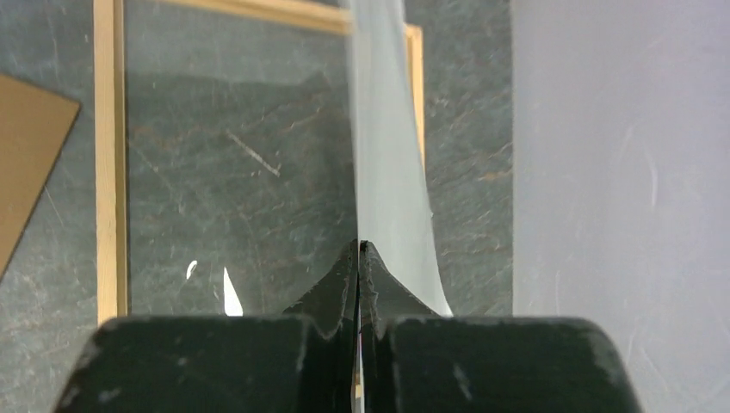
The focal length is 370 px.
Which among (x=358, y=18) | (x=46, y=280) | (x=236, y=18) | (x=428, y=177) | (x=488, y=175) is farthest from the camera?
(x=488, y=175)

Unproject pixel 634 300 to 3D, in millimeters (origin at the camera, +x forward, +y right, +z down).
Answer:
(435, 319, 109)

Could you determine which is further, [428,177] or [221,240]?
[428,177]

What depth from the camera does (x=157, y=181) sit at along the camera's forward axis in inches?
13.85

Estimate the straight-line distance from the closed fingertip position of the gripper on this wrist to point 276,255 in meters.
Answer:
0.27

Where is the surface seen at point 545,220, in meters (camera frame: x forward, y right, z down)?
(0.538, 0.264, 0.018)

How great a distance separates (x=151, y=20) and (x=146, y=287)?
254 mm

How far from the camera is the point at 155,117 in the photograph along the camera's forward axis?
35.1cm

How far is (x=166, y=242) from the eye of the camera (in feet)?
1.16

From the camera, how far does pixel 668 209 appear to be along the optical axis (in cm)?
40.2

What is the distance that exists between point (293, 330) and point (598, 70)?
55.9cm

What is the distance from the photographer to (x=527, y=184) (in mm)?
549

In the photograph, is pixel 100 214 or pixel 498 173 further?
pixel 498 173

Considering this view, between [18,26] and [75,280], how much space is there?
8.63 inches

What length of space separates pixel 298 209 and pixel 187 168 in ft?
0.39

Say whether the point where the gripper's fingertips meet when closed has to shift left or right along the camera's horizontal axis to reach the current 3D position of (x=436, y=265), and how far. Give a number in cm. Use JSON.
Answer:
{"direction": "right", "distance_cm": 9.7}

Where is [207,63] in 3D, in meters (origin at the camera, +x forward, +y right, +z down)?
(0.370, -0.156, -0.145)

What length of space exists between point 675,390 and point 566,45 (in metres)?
0.44

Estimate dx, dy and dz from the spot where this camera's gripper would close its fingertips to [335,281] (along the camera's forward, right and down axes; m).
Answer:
(-0.050, -0.006, 0.003)

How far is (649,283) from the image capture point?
0.42 meters

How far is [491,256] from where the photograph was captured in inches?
20.82

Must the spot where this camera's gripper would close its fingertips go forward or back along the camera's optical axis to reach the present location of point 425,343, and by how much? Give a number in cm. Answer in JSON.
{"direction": "back", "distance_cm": 11.8}

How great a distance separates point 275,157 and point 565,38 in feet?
1.39

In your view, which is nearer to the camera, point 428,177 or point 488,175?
point 428,177

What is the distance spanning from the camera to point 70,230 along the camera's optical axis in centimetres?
32.3

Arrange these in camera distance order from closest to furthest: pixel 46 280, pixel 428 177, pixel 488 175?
pixel 46 280 < pixel 428 177 < pixel 488 175

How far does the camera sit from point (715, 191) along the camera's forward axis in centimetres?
36.7
